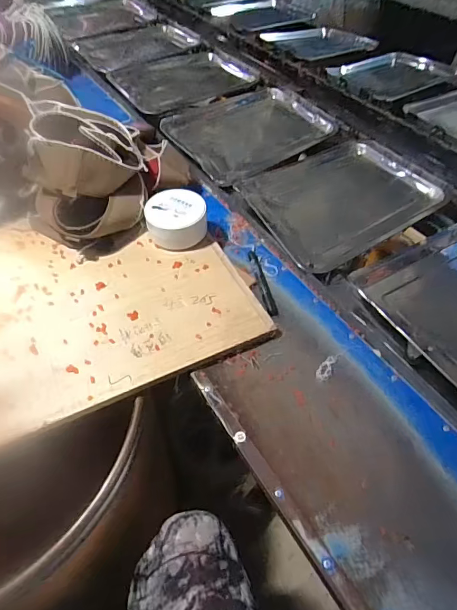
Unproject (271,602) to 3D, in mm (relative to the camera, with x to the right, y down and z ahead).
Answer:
(89, 619, 843)

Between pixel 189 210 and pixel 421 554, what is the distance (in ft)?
1.84

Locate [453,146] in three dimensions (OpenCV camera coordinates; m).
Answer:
(0.527, -0.371, 0.951)

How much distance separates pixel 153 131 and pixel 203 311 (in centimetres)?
55.9

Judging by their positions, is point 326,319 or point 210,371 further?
point 326,319

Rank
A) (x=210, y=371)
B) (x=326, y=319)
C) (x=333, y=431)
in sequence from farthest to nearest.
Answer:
(x=326, y=319)
(x=210, y=371)
(x=333, y=431)

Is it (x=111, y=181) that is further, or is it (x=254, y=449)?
(x=111, y=181)

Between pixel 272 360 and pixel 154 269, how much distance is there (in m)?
0.25

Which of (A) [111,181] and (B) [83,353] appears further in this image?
(A) [111,181]

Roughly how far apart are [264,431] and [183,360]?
14.5cm

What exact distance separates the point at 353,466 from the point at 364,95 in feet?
3.22

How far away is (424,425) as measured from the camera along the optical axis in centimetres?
52.2

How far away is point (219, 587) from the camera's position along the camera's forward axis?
1.518ft

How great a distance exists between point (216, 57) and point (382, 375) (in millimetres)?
1138

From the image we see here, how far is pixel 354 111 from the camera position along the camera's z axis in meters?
1.05

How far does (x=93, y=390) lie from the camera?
0.53 meters

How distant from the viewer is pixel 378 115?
3.353 feet

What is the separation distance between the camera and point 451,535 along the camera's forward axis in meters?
0.44

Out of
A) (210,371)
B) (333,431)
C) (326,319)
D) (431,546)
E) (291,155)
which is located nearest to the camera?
(431,546)

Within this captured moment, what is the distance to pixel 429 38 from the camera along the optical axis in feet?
5.36

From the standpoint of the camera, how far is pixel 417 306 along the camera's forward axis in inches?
23.18

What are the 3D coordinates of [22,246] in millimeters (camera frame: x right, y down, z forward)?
(-351, -100, 693)

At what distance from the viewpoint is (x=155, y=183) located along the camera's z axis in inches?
29.94
